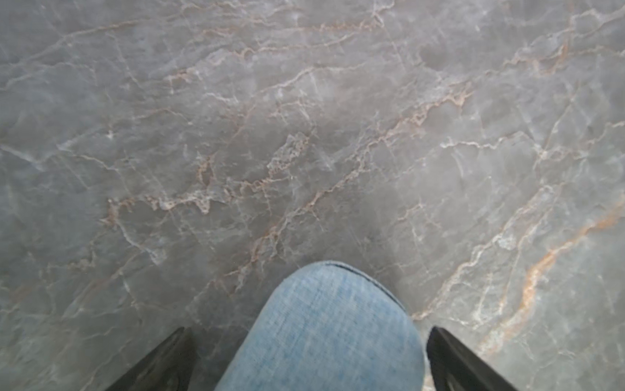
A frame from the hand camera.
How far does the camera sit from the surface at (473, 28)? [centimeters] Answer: 12.1 cm
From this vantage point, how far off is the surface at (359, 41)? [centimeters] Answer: 11.0 cm
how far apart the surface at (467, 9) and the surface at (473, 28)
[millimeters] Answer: 9 mm
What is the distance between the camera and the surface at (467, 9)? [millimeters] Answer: 121 mm
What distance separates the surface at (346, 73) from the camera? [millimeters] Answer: 109 mm
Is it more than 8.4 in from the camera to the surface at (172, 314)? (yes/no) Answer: no
